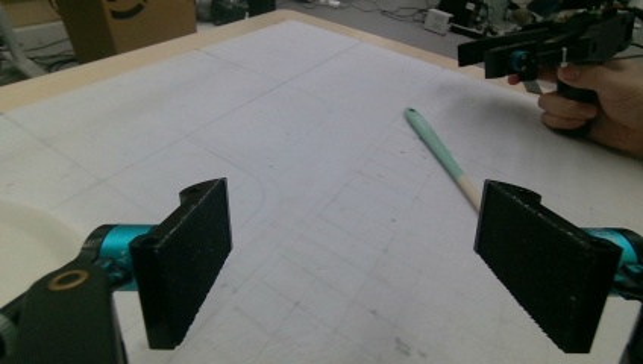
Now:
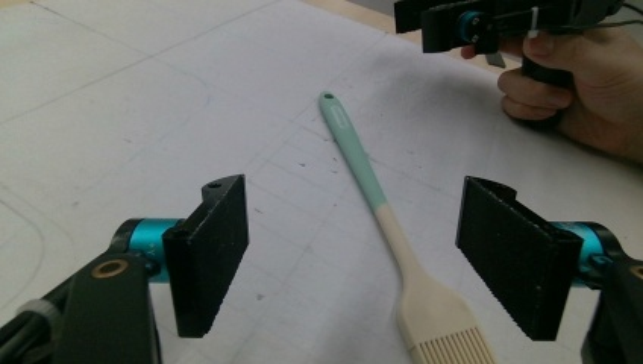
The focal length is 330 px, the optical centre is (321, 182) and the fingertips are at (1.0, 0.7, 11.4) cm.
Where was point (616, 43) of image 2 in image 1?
[629, 70]
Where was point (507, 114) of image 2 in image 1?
[546, 125]
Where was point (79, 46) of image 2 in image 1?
[237, 76]
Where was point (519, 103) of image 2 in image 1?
[555, 116]
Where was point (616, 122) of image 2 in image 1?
[635, 128]
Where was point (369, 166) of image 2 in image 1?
[448, 153]
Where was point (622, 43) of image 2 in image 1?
[633, 70]
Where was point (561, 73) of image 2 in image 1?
[588, 92]
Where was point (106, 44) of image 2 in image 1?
[253, 75]
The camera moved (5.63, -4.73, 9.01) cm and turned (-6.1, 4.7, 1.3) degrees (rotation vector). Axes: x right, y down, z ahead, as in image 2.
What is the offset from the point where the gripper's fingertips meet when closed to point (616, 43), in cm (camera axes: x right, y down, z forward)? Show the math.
Same point in image 1: (629, 70)
Lens distortion: small
Corrected for the turn = (629, 70) rotated by (6.1, -4.7, -1.3) degrees = (590, 32)
Parallax in x = 590 − 616 = -26 px
Pixels from centre = 590 − 321 = 269 px
Depth = (focal length × move right − pixels from centre × move ahead) / parallax = (330 × 5.63 − 269 × 9.01) / (-26) = (1857.9 − 2423.69) / (-26) = -565.79 / (-26) = 21.8 cm
Right of the camera = (x − centre x) × depth / focal length = (616 − 321) × 21.8 / 330 = 19.5 cm
Down from the camera = (y − centre y) × depth / focal length = (43 − 182) × 21.8 / 330 = -9.2 cm
From the fingertips = (right, down, depth) − fingertips = (19.5, -9.2, 21.8) − (1.0, 0.7, 11.4) = (18.5, -9.9, 10.4) cm
Between the fingers? no
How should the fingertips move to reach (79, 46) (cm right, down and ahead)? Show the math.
Same point in image 1: (237, 76)
Lens distortion: small
Corrected for the turn = (237, 76) rotated by (6.1, -4.7, -1.3) degrees = (200, 35)
Parallax in x = 200 − 79 = 121 px
Pixels from centre = 200 − 321 = -121 px
Depth = (focal length × move right − pixels from centre × move ahead) / parallax = (330 × 5.63 − (-121) × 9.01) / 121 = (1857.9 − (-1090.21)) / 121 = 2948.11 / 121 = 24.4 cm
Right of the camera ≈ -18.1 cm
Down from the camera ≈ -10.2 cm
From the fingertips = (right, down, depth) − fingertips = (-18.1, -10.2, 24.4) − (1.0, 0.7, 11.4) = (-19.1, -10.9, 13.0) cm
Between the fingers? no
